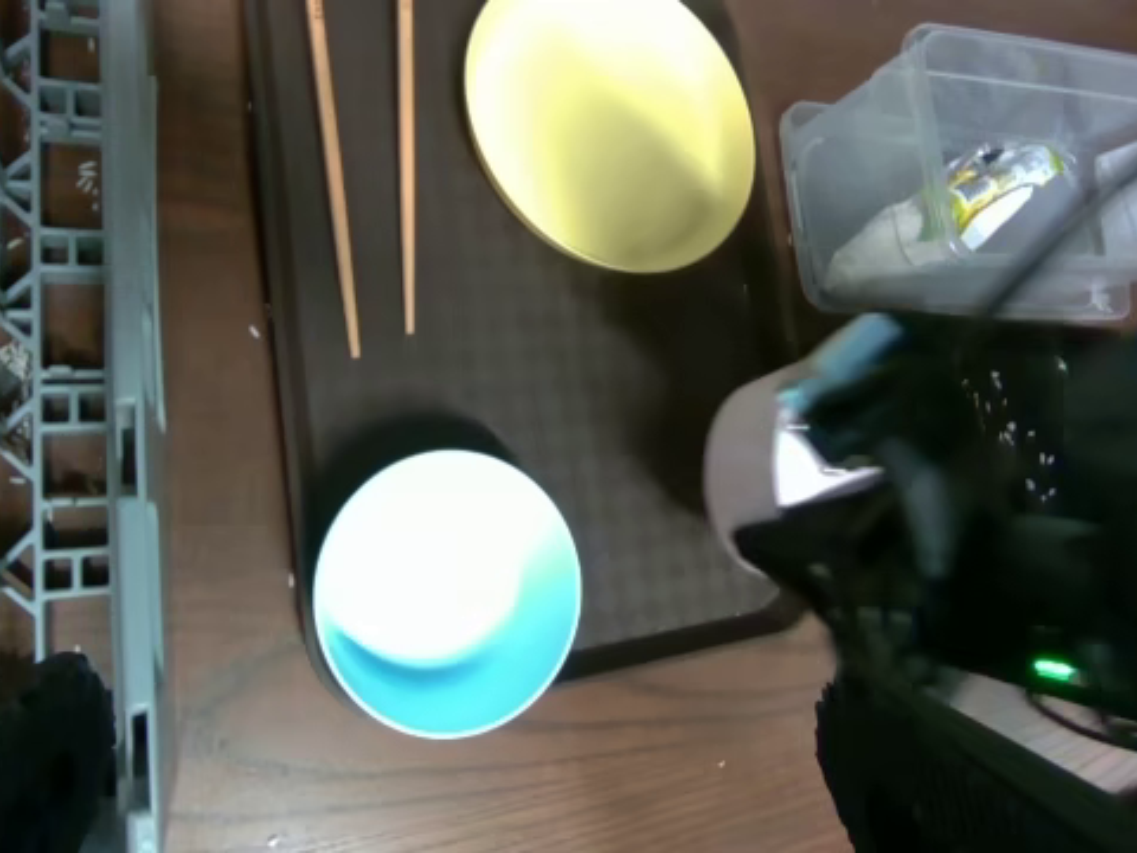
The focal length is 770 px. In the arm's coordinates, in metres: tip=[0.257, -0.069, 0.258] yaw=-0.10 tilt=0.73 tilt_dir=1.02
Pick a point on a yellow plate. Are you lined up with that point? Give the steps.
Yellow plate: pixel (607, 103)
Going straight down, the gripper lands at: (238, 604)
Offset right in the picture ≈ 0.187 m
Offset up in the picture ≈ 0.283 m
Picture right, in the arm's axes = (cos(yaw), sin(yaw)) = (cos(-0.10), sin(-0.10)) = (0.995, -0.100)
Picture up, in the arm's axes = (-sin(yaw), cos(yaw)) = (0.100, 0.995)
Move = offset right × picture right + offset up × picture up = 0.187 × (0.995, -0.100) + 0.283 × (0.100, 0.995) = (0.214, 0.263) m
Goal = tip + move = (0.257, -0.069) + (0.214, 0.263) = (0.471, 0.194) m
Distance to move = √(0.214² + 0.263²) = 0.339 m
Lined up (within 0.02 m)? 0.339 ≥ 0.02, so no
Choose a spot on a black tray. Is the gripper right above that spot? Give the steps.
Black tray: pixel (569, 366)
Going straight down, the gripper lands at: (238, 604)
Offset right in the picture ≈ 0.163 m
Offset up in the picture ≈ 0.125 m
Picture right, in the arm's axes = (cos(yaw), sin(yaw)) = (cos(-0.10), sin(-0.10)) = (0.995, -0.100)
Picture up, in the arm's axes = (-sin(yaw), cos(yaw)) = (0.100, 0.995)
Move = offset right × picture right + offset up × picture up = 0.163 × (0.995, -0.100) + 0.125 × (0.100, 0.995) = (0.175, 0.108) m
Goal = tip + move = (0.257, -0.069) + (0.175, 0.108) = (0.432, 0.039) m
Distance to move = √(0.175² + 0.108²) = 0.206 m
Lined up (within 0.02 m)? 0.206 ≥ 0.02, so no
